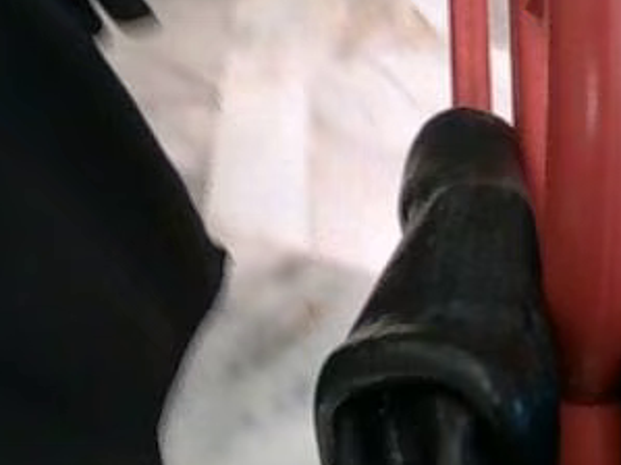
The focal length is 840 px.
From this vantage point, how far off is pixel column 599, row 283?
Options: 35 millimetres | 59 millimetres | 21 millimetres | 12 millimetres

59 millimetres

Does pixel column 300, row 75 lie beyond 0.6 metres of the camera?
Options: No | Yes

Yes

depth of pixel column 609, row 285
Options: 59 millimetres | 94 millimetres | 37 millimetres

59 millimetres

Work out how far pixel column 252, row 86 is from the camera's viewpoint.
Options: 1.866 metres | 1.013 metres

1.013 metres

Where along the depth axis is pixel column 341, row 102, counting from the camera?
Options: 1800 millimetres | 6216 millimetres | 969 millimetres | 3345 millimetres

969 millimetres

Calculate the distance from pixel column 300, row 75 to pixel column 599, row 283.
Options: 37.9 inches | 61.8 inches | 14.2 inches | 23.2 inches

37.9 inches

